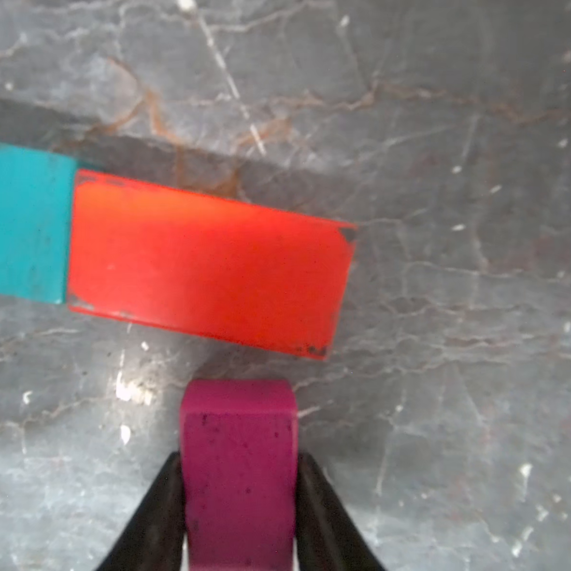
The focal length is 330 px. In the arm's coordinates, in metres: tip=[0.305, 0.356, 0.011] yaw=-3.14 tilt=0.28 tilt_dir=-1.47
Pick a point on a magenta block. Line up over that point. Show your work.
Magenta block: at (239, 468)
Spot straight below the gripper: (246, 467)
Gap right in the image ≈ -0.001 m
Gap up in the image ≈ 0.011 m
Image right, in the arm's axes = (cos(yaw), sin(yaw)) = (cos(-3.14), sin(-3.14)) = (-1.000, -0.002)
Image up, in the arm's axes = (-sin(yaw), cos(yaw)) = (0.002, -1.000)
Move = gap right * image right + gap up * image up = -0.001 * (-1.000, -0.002) + 0.011 * (0.002, -1.000) = (0.001, -0.011) m
Target = tip + move = (0.305, 0.356) + (0.001, -0.011) = (0.306, 0.345) m
Distance to move = sqrt(0.001^2 + (-0.011)^2) = 0.011 m
Lined up before the move (within 0.02 m)? 0.011 < 0.02, so yes
